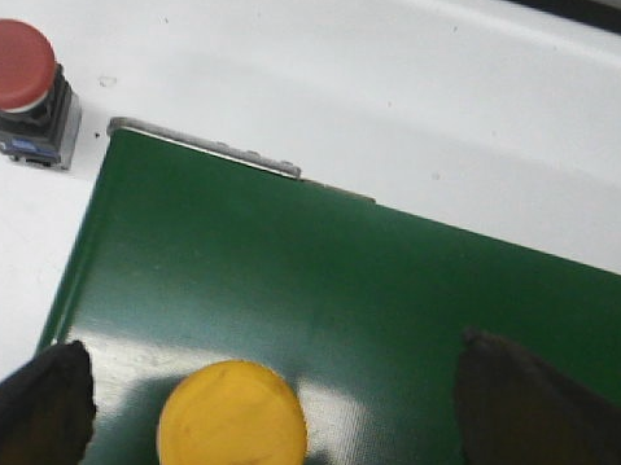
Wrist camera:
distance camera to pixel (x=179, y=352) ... 239 mm.
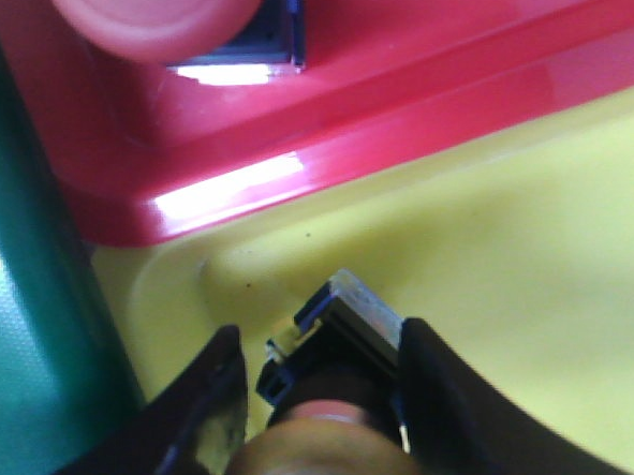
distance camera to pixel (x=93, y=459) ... 69 mm.
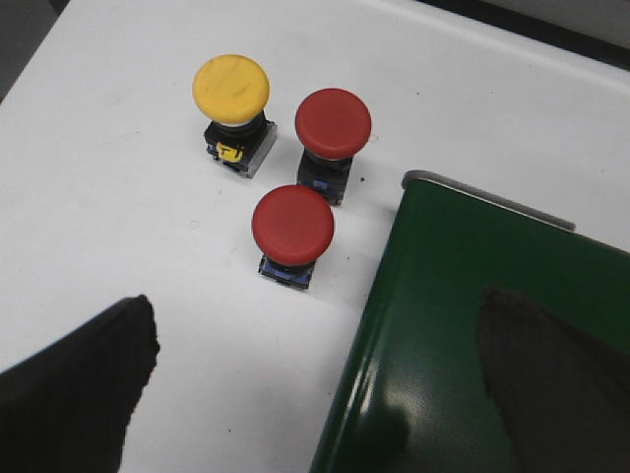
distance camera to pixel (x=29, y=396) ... 70 mm.
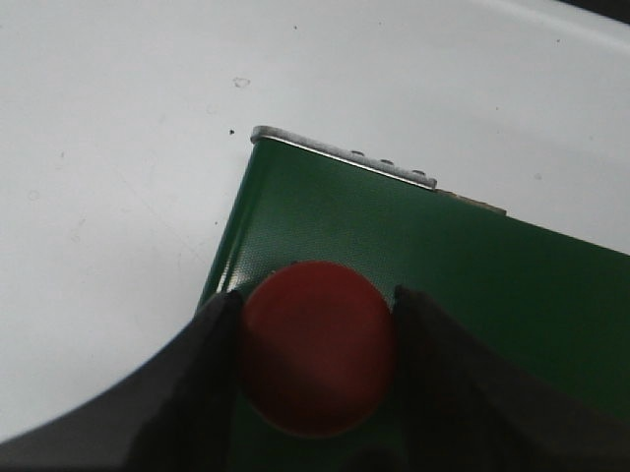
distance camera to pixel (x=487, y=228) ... 208 mm.
